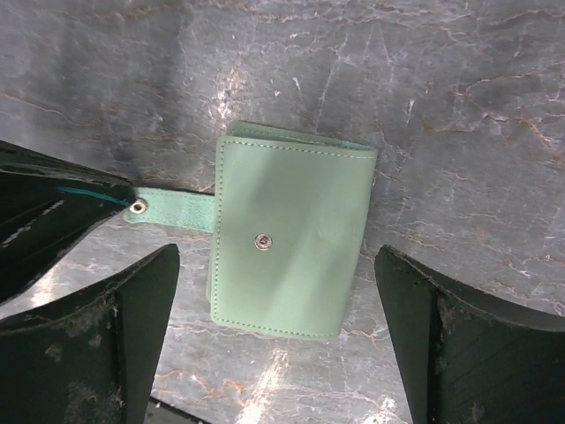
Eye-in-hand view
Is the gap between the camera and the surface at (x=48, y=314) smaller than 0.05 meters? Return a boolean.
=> false
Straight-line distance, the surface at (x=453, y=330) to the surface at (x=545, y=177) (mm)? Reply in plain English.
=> The surface at (x=453, y=330) and the surface at (x=545, y=177) sit about 129 millimeters from each other.
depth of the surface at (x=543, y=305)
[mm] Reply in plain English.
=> The surface at (x=543, y=305) lies at roughly 186 millimeters from the camera.
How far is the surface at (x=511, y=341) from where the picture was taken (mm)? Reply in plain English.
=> The distance from the camera to the surface at (x=511, y=341) is 63 millimeters.
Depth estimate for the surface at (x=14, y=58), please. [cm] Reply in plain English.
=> Seen from the camera, the surface at (x=14, y=58) lies at a depth of 18.5 centimeters.
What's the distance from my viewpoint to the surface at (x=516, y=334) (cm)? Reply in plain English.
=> From the lens, the surface at (x=516, y=334) is about 6.2 centimeters away.
